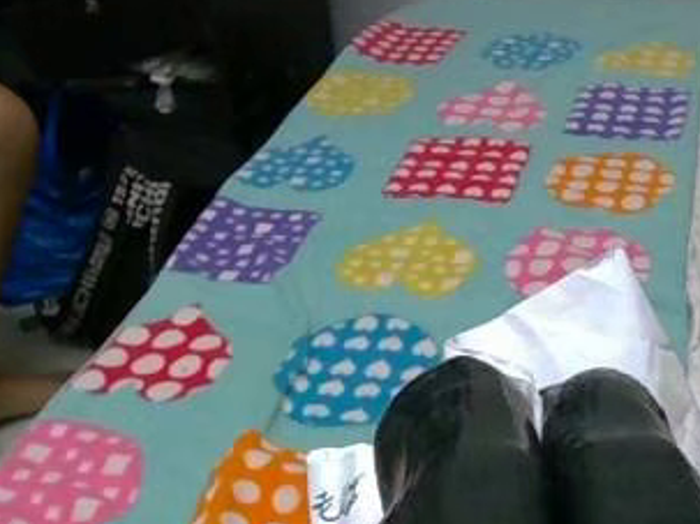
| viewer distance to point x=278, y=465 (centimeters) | 63 |
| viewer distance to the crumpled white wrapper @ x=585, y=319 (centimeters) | 12 |
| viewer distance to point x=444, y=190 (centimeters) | 94 |
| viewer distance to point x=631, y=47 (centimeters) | 121 |
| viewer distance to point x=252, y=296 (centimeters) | 82 |
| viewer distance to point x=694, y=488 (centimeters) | 7 |
